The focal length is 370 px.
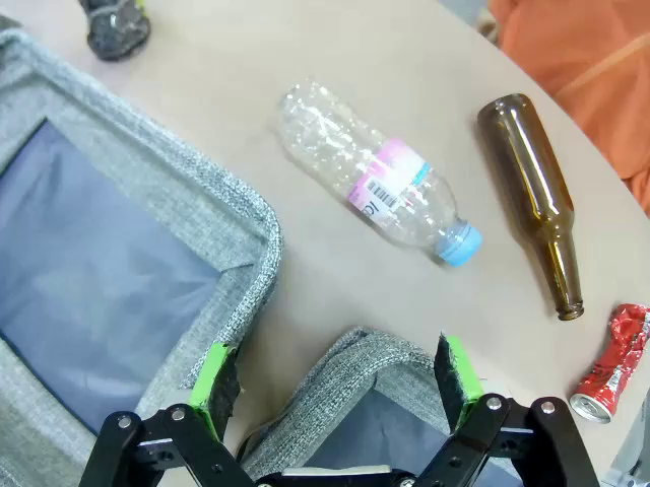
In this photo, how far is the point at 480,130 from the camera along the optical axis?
30.1 centimetres

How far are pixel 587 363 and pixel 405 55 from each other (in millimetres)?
347

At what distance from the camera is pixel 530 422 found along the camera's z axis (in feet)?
0.282

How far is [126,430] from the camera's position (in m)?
0.081

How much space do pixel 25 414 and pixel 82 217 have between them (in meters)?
0.157

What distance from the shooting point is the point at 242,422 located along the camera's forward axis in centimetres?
24.1

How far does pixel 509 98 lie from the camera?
0.842 ft

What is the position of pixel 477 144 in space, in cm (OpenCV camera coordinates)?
(13.5, -9.5, 29.8)

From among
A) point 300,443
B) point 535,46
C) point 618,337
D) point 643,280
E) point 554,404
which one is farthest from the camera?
point 535,46

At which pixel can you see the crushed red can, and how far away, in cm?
(609,363), 26.8 cm

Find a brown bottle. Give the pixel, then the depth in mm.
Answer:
(538, 198), 255 mm

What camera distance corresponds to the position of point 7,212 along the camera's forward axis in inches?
8.87

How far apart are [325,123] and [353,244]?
9.4 cm

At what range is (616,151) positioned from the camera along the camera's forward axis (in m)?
0.358

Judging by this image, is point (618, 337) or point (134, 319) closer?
point (134, 319)

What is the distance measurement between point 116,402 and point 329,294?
0.179 m

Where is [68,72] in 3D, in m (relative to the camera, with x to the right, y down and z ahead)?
(-0.158, -0.110, 0.168)

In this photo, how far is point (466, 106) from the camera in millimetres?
302

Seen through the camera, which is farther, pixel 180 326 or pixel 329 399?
pixel 180 326

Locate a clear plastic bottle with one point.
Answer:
(376, 178)
